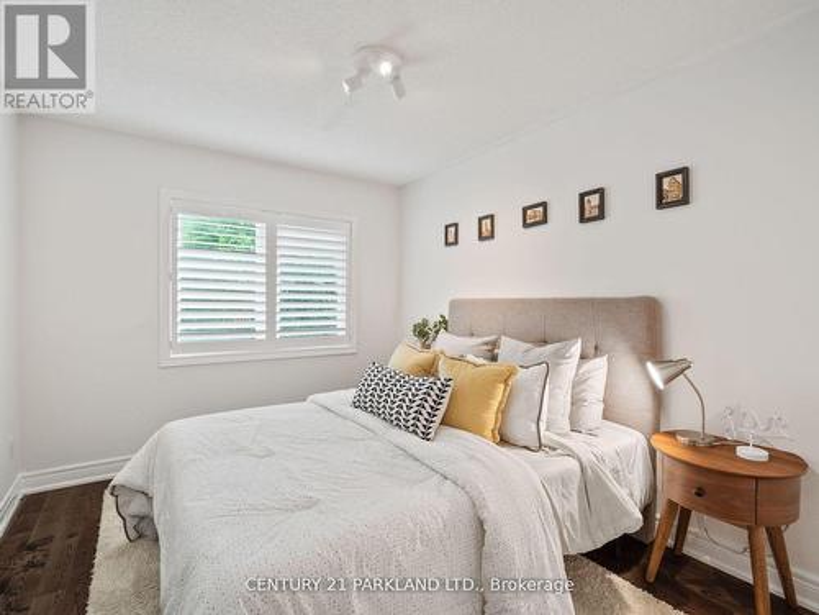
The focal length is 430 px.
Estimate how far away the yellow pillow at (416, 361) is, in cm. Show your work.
Edge pixels: (390, 356), (436, 368)
Physical size: about 28.5 cm
Apparent size = sqrt((436 - 390)^2 + (368 - 356)^2) = 48 px
Distance = focal length * physical size / apparent size = 430 * 28.5 / 48 = 255.3 cm
